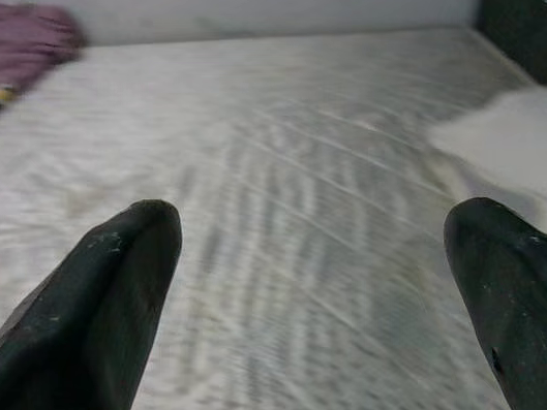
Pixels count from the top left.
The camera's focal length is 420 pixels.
<question>Find which of the spot at x=252, y=203 and the spot at x=523, y=297 lies farther from the camera.</question>
<answer>spot at x=252, y=203</answer>
<question>Is the distance from the camera to the spot at x=130, y=360 greater than the distance to the spot at x=218, y=327? (yes/no)</question>
<answer>no</answer>
<question>Depth reading at the spot at x=418, y=220? Answer in millimetres. No need to be exact. Leave out the unit.</question>
<answer>578</answer>
